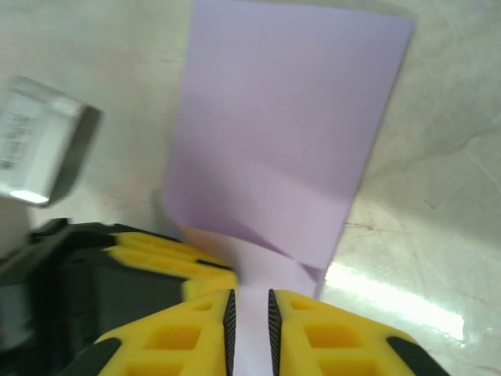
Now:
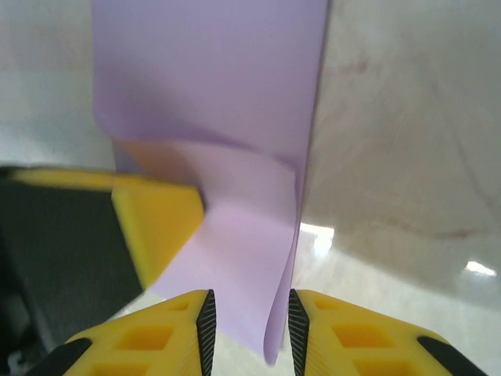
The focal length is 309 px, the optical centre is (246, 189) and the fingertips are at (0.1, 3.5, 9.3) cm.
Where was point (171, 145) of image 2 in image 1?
[222, 236]
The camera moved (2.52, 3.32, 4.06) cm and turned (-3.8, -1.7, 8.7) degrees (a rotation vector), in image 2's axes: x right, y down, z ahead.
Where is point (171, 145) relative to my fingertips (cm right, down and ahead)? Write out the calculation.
Match in image 1: (222, 236)
Lens distortion: small
Corrected for the turn = (222, 236) rotated by (3.8, 1.7, -8.7) degrees = (237, 218)
Parallax in y = 218 - 145 = 73 px
Pixels from centre = 218 - 189 = 29 px
Depth = (focal length × move down - pixels from centre × move ahead) / parallax = (309 × 3.32 - 29 × 4.06) / 73 = (1025.88 - 117.74) / 73 = 908.14 / 73 = 12.4 cm
Right of the camera = (x - centre x) × depth / focal length = (171 - 246) × 12.4 / 309 = -3.0 cm
Down from the camera = (y - centre y) × depth / focal length = (145 - 189) × 12.4 / 309 = -1.8 cm
Offset = (right, down, depth) - fingertips = (-3.0, -1.8, 12.4) - (0.1, 3.5, 9.3) = (-3.1, -5.3, 3.1) cm
Would closing now pinch that exact spot? no
